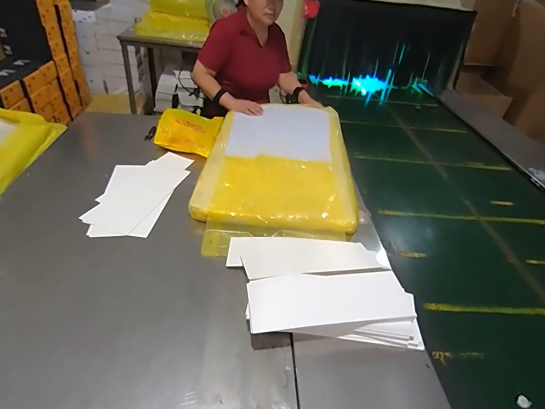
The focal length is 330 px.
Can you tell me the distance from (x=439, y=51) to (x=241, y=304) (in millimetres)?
2074

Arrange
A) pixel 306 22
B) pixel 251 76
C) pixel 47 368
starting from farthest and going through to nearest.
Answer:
1. pixel 306 22
2. pixel 251 76
3. pixel 47 368

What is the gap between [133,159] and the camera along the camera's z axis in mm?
1125

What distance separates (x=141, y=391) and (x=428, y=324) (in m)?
0.598

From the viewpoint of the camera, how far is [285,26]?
88.22 inches

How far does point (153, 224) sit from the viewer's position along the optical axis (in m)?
0.888

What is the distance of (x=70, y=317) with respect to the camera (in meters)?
0.671

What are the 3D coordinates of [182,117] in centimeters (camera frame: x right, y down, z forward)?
(-33.6, -32.7, 123.3)

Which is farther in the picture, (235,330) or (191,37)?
(191,37)

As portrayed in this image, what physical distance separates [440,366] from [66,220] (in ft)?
3.100

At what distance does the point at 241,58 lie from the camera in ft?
4.712

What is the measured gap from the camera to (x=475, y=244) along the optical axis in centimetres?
97.8

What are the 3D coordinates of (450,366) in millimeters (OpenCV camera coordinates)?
(361, 329, 669)

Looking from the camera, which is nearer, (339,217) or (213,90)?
(339,217)

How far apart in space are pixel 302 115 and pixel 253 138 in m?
0.290

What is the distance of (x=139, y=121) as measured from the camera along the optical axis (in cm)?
132.6

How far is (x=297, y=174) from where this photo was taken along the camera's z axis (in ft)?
3.368

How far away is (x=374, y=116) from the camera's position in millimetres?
2093

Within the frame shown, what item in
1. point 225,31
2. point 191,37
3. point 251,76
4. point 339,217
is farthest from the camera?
point 191,37

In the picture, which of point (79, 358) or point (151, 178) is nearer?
point (79, 358)

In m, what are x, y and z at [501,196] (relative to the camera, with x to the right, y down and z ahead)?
(0.813, -0.028, 1.152)

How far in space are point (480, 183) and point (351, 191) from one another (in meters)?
0.553

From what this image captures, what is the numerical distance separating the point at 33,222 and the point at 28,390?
44.4 cm
